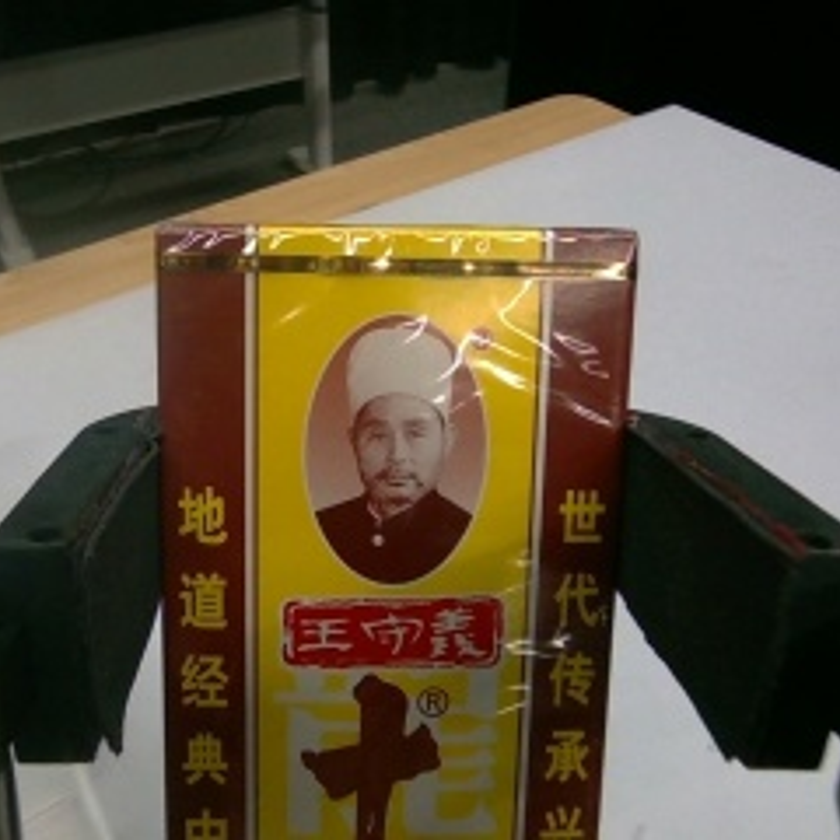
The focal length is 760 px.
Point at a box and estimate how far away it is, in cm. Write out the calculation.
Position in the image: (393, 358)
Opposite edges: (166, 531), (617, 531)
Apparent size = 617 - 166 = 451 px
Real size ≈ 5.3 cm
Depth = focal length · real size / apparent size = 760 · 5.3 / 451 = 8.9 cm
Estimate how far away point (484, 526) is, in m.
0.089
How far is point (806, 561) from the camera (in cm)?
6.4
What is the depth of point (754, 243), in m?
0.410
